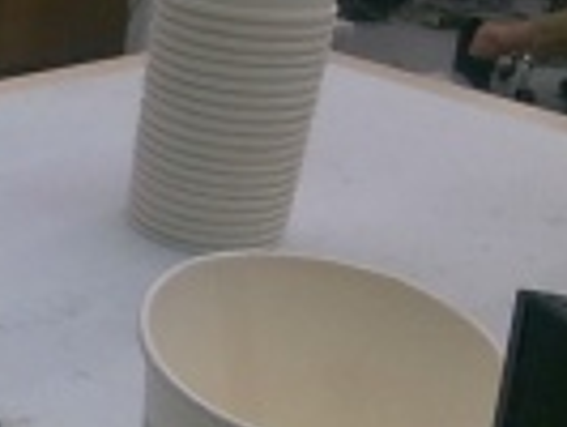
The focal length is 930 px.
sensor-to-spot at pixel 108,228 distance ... 0.402 m
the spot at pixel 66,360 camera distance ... 0.301 m
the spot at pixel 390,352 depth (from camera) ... 0.211 m
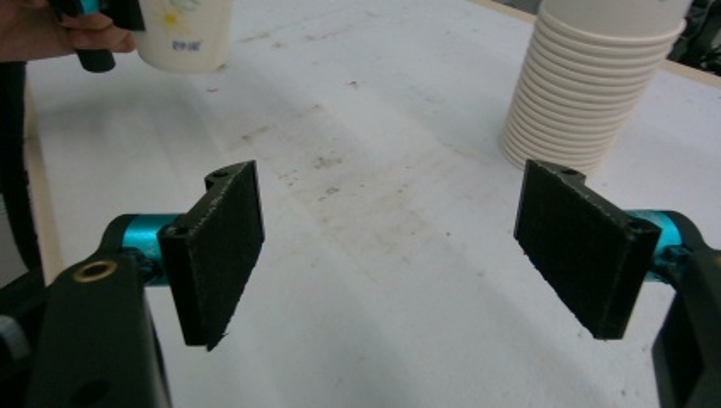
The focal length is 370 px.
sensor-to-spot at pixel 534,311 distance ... 0.190 m
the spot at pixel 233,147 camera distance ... 0.293 m
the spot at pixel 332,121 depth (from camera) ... 0.312 m
